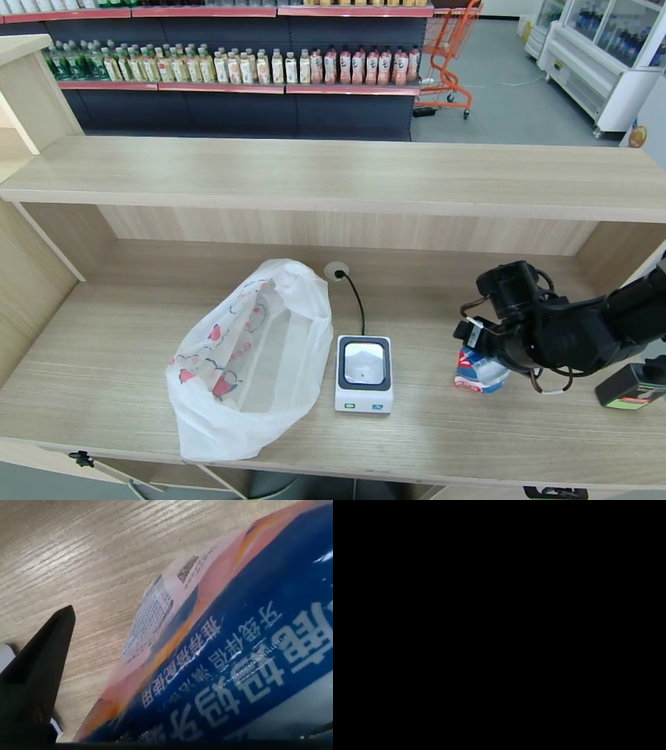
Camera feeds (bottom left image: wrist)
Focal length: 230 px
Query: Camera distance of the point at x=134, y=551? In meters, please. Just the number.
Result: 0.177
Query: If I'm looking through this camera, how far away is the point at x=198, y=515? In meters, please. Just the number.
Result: 0.167
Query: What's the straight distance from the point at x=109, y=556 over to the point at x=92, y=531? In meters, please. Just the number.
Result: 0.023
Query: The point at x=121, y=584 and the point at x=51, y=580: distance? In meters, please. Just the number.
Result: 0.063
